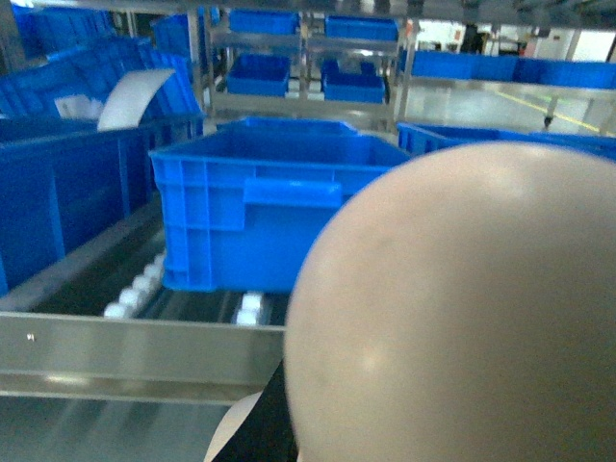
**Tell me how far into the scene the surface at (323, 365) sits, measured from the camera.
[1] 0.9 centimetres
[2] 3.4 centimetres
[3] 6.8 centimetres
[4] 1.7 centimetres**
[3] 6.8 centimetres

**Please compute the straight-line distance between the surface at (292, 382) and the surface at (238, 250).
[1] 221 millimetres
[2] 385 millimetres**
[2] 385 millimetres

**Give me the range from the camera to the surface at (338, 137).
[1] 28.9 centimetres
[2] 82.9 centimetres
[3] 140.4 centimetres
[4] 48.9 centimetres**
[2] 82.9 centimetres

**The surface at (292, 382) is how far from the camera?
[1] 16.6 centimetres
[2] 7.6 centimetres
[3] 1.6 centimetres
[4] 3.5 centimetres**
[2] 7.6 centimetres

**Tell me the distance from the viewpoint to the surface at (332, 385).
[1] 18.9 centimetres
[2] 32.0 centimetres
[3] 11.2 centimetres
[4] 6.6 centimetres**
[4] 6.6 centimetres

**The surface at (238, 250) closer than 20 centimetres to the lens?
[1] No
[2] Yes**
[1] No

